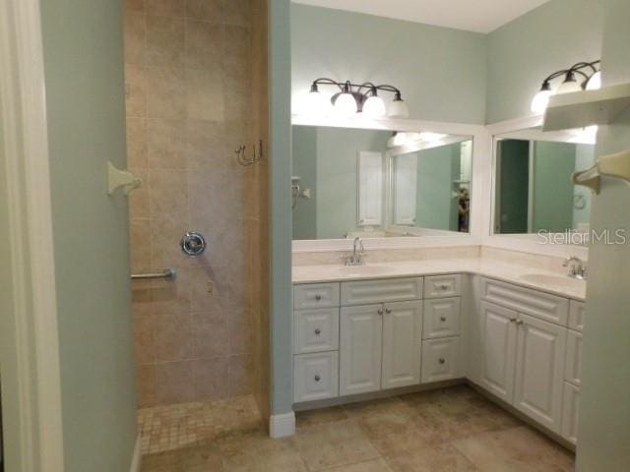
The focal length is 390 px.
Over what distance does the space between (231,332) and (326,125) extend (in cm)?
159

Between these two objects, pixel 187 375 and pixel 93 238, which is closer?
pixel 93 238

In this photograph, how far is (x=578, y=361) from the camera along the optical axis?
6.33ft

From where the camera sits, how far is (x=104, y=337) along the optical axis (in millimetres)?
1271

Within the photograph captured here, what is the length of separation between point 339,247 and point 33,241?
2284 millimetres

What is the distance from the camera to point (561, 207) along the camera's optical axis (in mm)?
2682

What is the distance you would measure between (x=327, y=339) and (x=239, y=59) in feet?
6.07

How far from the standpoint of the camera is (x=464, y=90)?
10.1 ft

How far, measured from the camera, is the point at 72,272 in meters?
0.94

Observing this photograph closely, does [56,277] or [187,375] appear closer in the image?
[56,277]

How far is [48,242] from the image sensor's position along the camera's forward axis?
74cm

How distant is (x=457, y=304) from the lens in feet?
8.74

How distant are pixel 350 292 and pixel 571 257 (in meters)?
1.43

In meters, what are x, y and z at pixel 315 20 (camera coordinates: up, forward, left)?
(1.49, 2.69, 0.00)

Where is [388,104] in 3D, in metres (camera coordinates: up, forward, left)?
(0.97, 2.88, -0.54)

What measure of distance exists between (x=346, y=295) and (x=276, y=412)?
0.77m

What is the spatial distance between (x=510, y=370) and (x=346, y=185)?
1611 mm

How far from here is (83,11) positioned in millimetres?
1072

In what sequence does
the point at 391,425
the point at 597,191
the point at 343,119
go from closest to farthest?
the point at 597,191 < the point at 391,425 < the point at 343,119

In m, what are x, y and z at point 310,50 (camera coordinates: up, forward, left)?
(1.28, 2.70, 0.03)

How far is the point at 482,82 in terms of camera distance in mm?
3125

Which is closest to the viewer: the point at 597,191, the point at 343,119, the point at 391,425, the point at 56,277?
the point at 56,277

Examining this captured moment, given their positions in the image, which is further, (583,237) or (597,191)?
(583,237)
